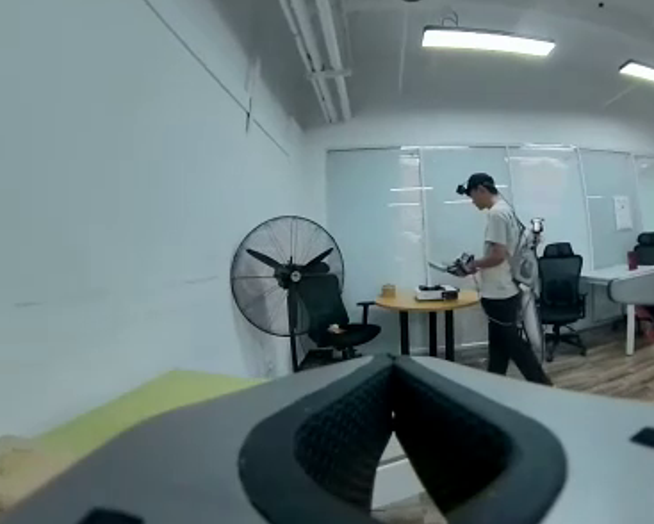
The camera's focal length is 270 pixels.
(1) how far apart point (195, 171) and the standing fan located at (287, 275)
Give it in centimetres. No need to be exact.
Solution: approximately 83 centimetres
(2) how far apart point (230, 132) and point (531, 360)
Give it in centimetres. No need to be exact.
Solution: approximately 256 centimetres
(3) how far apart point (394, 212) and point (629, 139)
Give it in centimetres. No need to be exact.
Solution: approximately 382 centimetres
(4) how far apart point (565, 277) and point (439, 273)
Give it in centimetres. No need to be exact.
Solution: approximately 145 centimetres
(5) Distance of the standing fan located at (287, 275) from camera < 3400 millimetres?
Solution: yes
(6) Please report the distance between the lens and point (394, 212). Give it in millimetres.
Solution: approximately 2936 millimetres
